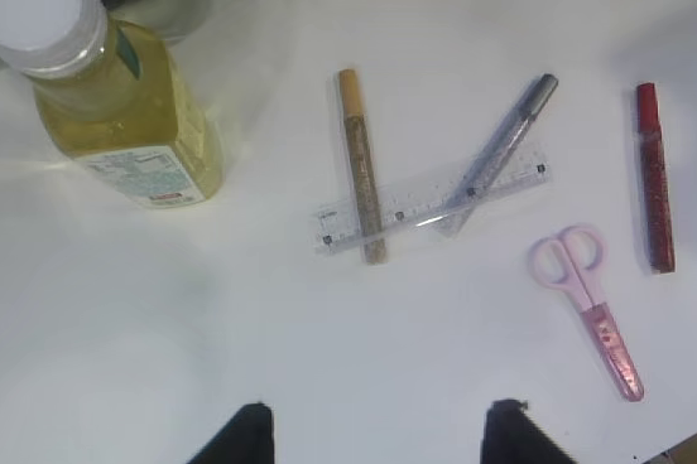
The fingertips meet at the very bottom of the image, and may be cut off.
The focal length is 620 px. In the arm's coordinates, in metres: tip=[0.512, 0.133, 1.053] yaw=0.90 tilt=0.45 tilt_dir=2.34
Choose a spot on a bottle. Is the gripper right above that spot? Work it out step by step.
Bottle: at (116, 106)
Where the gripper would land: (346, 363)
Error right in the picture ≈ -0.099 m
Error up in the picture ≈ 0.113 m
Picture right, in the arm's axes = (cos(yaw), sin(yaw)) = (cos(0.90), sin(0.90)) = (0.622, 0.783)
Picture up, in the arm's axes = (-sin(yaw), cos(yaw)) = (-0.783, 0.622)
Move = error right × picture right + error up × picture up = -0.099 × (0.622, 0.783) + 0.113 × (-0.783, 0.622) = (-0.150, -0.007) m
Target = tip + move = (0.512, 0.133) + (-0.150, -0.007) = (0.362, 0.126) m
Distance to move = √((-0.150)² + (-0.007)²) = 0.150 m
Lined up (within 0.02 m)? 0.150 ≥ 0.02, so no
